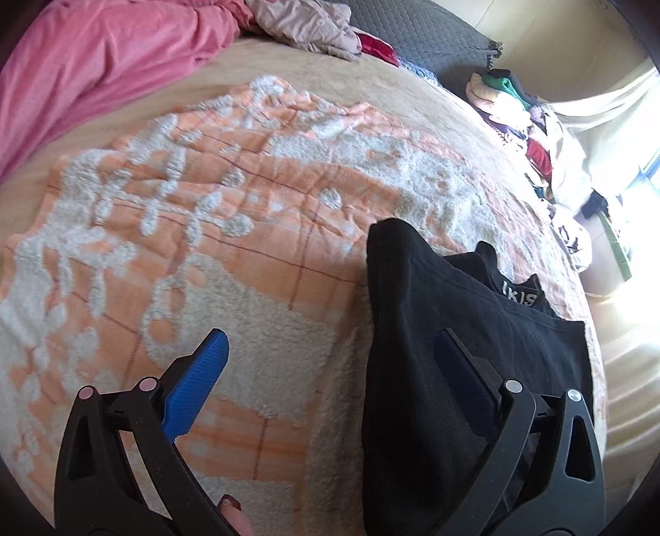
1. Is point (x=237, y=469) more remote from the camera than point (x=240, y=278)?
No
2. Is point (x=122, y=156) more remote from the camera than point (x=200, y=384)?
Yes
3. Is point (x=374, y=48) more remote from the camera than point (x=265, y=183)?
Yes
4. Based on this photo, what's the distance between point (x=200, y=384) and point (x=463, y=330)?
About 15.4 cm
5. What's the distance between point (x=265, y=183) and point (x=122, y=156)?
About 12.1 cm
